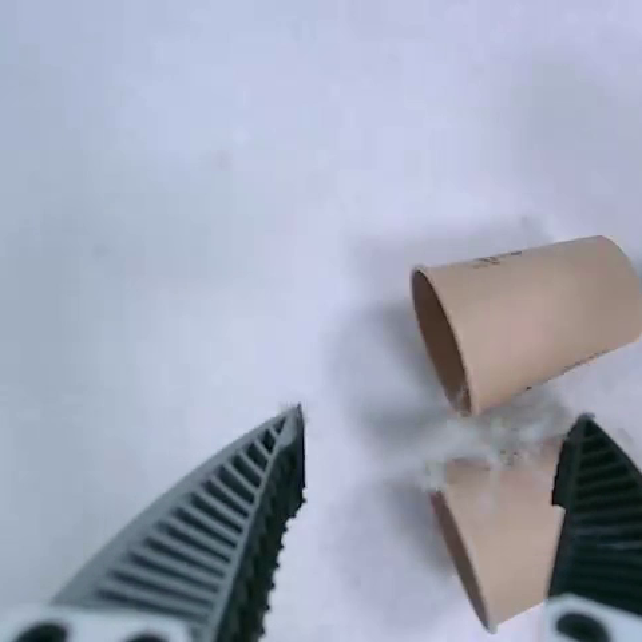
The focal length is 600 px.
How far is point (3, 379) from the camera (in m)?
0.35
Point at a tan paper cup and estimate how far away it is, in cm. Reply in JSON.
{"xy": [507, 321], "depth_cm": 24.9}
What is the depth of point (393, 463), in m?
0.31
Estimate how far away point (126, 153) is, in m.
0.36
